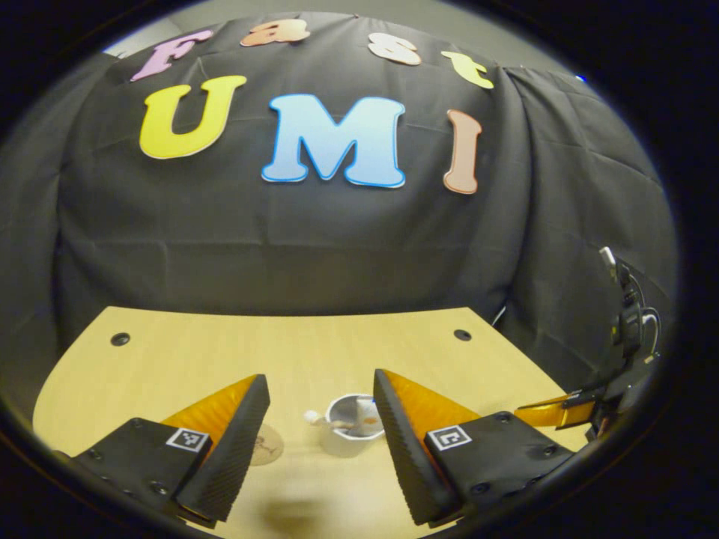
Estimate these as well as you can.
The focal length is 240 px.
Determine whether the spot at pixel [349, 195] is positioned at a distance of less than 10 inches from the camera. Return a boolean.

False

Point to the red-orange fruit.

Not in this picture

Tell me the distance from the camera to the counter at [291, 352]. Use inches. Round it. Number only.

19

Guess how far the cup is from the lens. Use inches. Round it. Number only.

9

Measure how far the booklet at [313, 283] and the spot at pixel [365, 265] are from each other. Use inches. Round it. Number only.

Not in frame

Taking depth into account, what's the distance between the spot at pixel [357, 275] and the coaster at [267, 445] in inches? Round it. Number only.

21

